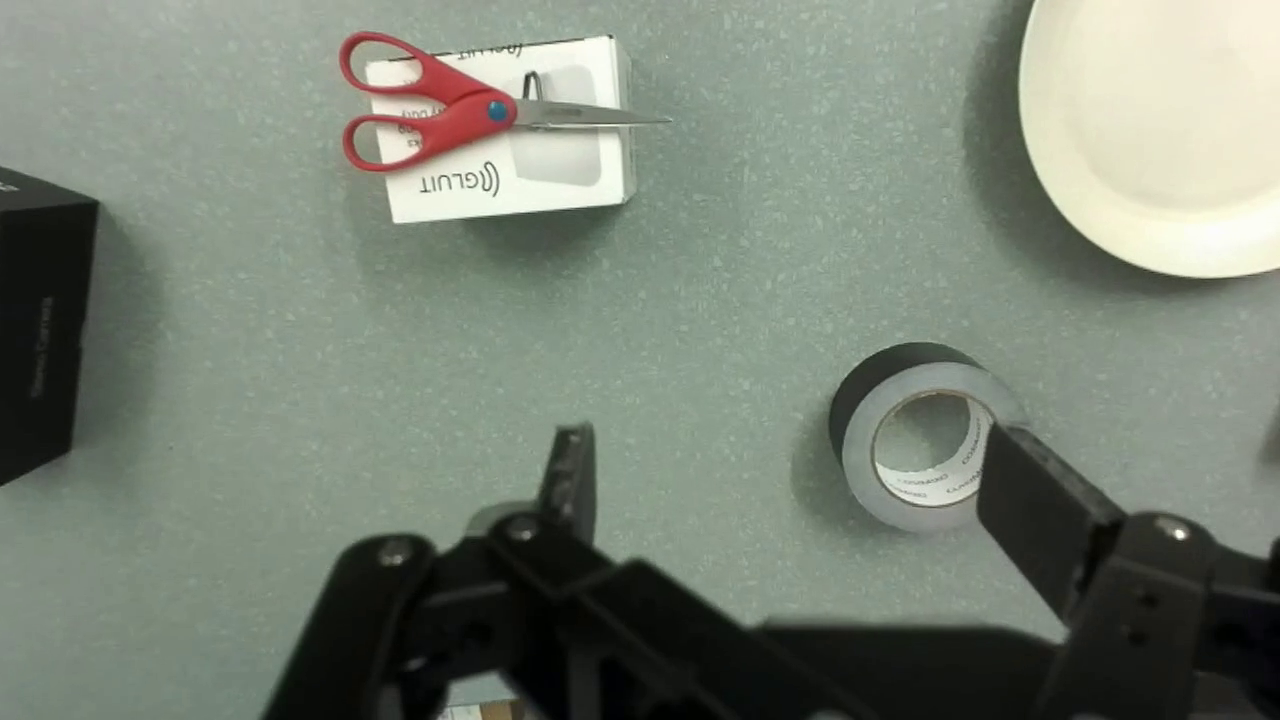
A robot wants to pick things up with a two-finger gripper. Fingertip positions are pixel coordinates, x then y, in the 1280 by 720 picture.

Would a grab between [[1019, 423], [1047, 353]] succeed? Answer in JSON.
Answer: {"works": false, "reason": "misses"}

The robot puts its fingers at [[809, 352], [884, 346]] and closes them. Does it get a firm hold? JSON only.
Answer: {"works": false, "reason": "finger_hits_object"}

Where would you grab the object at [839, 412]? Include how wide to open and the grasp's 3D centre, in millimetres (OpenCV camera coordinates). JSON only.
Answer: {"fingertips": [[829, 480], [885, 443]], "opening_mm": 46, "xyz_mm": [149, 69, 509]}

